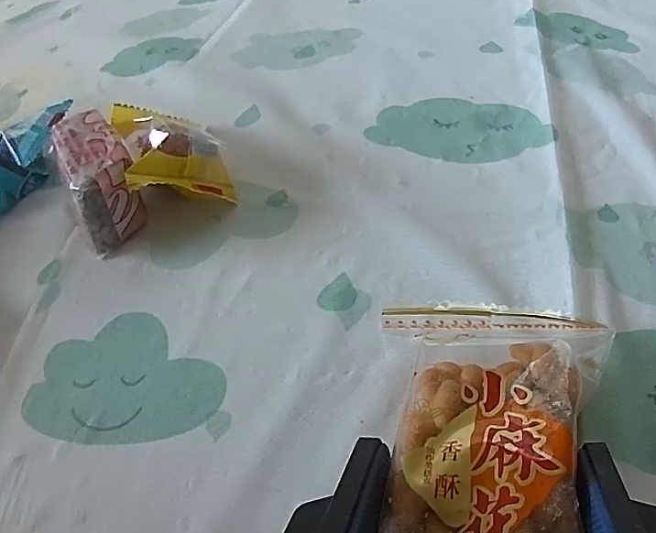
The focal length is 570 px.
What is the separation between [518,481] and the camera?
3.72 inches

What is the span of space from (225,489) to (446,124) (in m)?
0.155

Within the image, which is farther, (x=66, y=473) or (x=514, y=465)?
(x=66, y=473)

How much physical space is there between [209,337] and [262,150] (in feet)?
0.282

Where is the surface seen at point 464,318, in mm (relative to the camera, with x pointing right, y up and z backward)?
(33, -13, -134)

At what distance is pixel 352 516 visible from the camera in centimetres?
8.9

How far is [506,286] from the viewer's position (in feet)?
0.511

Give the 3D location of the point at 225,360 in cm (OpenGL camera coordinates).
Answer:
(-2.9, -2.5, -15.5)

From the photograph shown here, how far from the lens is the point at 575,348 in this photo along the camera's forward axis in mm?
119

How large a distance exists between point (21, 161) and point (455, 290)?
181 mm

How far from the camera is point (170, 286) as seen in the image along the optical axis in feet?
0.582

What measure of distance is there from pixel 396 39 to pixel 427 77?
4.4 centimetres

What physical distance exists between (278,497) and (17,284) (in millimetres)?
135

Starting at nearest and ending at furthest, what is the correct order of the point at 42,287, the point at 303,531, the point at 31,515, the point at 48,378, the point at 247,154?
the point at 303,531 → the point at 31,515 → the point at 48,378 → the point at 42,287 → the point at 247,154

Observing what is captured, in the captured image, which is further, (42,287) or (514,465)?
(42,287)

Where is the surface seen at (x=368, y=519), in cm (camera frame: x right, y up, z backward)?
(0.6, -4.5, -9.4)

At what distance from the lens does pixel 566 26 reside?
267 mm

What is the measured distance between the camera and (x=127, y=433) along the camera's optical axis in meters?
0.144

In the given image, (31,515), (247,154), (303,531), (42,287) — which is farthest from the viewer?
(247,154)

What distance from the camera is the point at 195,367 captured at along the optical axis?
0.509 ft

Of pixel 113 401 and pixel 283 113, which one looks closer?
pixel 113 401

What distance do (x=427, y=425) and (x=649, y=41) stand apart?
0.258 meters

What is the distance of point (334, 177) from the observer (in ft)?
0.656
